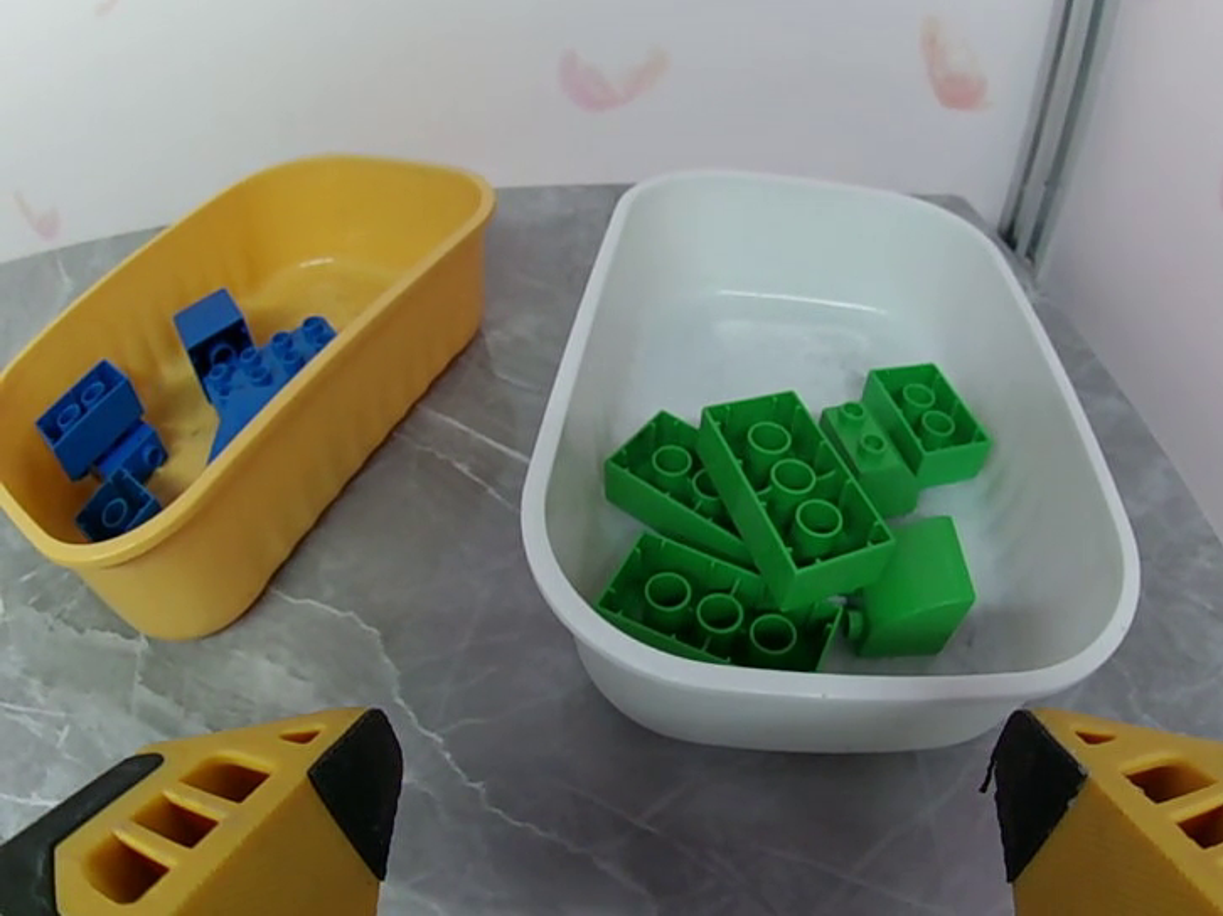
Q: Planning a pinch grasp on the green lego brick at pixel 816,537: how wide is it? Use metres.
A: Around 0.035 metres
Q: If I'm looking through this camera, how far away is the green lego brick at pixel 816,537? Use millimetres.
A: Around 181 millimetres
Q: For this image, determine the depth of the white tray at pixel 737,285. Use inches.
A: Around 13.3 inches
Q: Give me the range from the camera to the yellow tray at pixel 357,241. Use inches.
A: Around 13.0 inches
